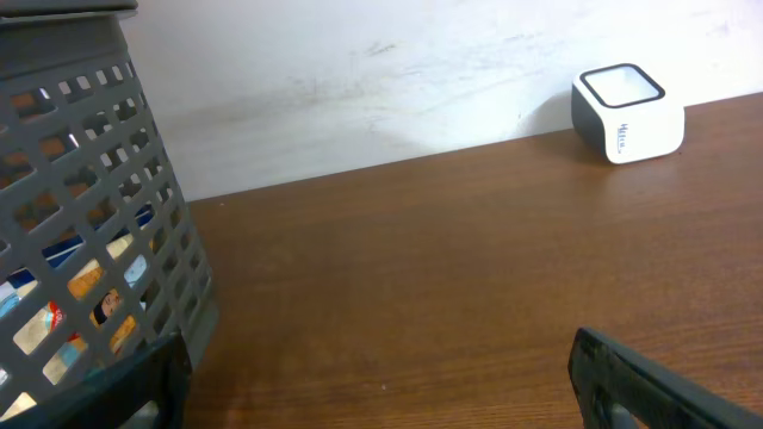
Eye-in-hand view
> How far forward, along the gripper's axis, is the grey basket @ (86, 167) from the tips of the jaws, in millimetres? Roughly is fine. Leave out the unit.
146
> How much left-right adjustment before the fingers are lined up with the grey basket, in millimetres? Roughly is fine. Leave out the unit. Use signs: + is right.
-176
